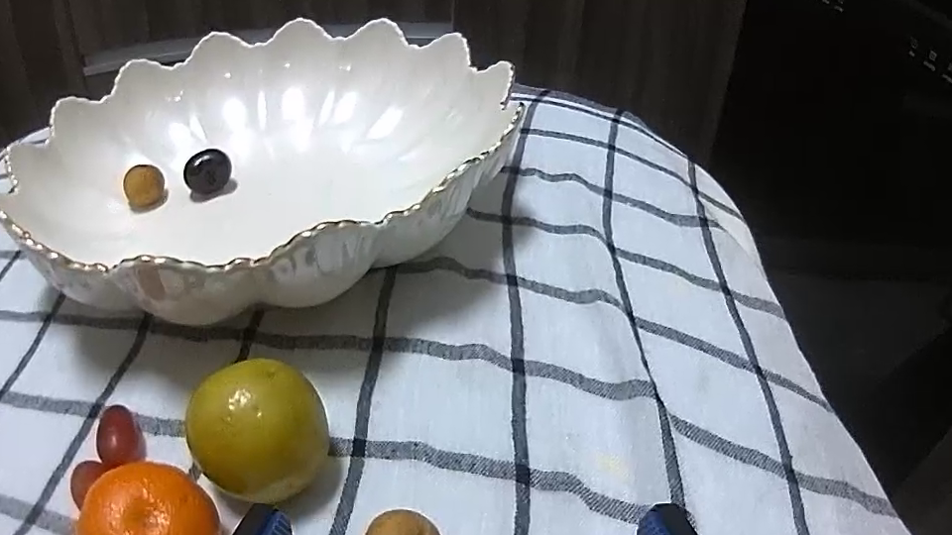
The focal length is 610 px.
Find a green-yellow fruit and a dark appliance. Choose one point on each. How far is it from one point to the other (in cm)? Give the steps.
Green-yellow fruit: at (254, 421), depth ≈ 17.4 cm
Dark appliance: at (926, 117), depth ≈ 37.3 cm
Offset across the image ≈ 49.5 cm
Depth offset = 37.3 − 17.4 = 19.9 cm
Total distance = √(offset across the image² + depth offset²) = √(49.5² + 19.9²) = 53.4 cm
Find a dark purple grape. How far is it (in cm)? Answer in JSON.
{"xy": [209, 165], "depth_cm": 31.1}
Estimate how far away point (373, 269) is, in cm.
28.6
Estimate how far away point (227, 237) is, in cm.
29.5
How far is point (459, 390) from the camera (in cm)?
23.3
